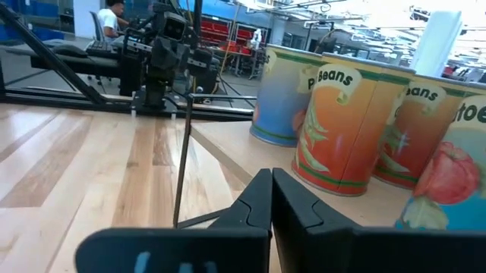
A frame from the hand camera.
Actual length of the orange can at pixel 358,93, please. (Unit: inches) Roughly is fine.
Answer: 4
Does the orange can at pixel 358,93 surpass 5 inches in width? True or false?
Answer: False.
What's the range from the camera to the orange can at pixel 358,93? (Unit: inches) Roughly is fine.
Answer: 6
